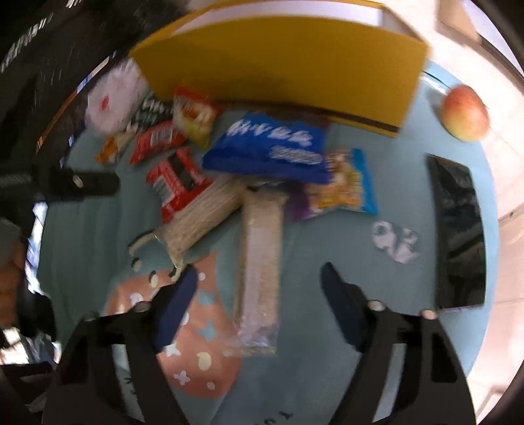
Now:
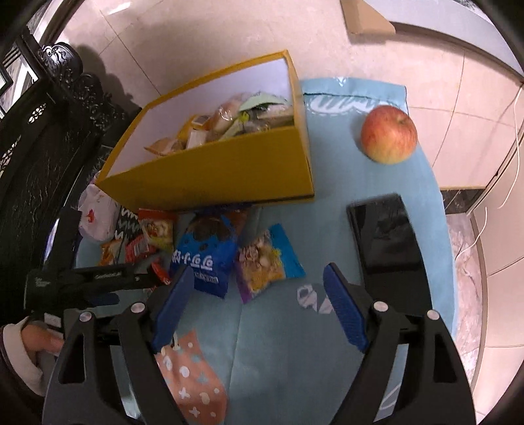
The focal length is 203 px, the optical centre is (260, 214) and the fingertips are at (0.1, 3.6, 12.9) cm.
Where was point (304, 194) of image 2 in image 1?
[392, 124]
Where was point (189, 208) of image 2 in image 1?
[244, 102]
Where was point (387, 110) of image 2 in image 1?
[472, 91]
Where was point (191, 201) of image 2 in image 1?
[253, 91]
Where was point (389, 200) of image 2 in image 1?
[462, 171]
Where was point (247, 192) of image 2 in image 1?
[335, 97]
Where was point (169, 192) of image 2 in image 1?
[233, 69]
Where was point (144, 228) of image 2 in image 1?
[179, 107]
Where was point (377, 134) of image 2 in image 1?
[463, 104]
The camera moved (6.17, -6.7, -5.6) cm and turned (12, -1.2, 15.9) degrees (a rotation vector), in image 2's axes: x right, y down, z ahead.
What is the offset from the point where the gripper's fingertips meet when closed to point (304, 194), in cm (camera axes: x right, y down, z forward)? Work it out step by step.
In image 1: (392, 124)
Lens distortion: too large to triangulate
Estimated depth ≈ 23.1 cm
Right of the camera ≈ 5.2 cm
Down from the camera ≈ -2.3 cm
Offset = (right, down, depth) − fingertips = (5.2, -2.3, 23.1) − (0.1, 3.6, 12.9) = (5.1, -5.9, 10.2) cm
Would closing now pinch that exact spot? no
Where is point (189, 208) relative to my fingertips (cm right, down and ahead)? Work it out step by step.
In image 1: (244, 102)
Lens distortion: too large to triangulate
Estimated depth ≈ 28.8 cm
Right of the camera ≈ -10.5 cm
Down from the camera ≈ -0.8 cm
Offset = (right, down, depth) − fingertips = (-10.5, -0.8, 28.8) − (0.1, 3.6, 12.9) = (-10.6, -4.4, 15.9) cm
Would closing now pinch that exact spot? no
